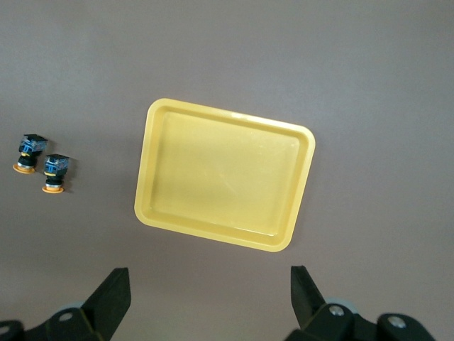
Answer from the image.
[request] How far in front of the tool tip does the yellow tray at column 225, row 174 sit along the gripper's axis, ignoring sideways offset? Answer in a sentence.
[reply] The remaining forward travel before the fingers are even with the yellow tray at column 225, row 174 is 415 mm.
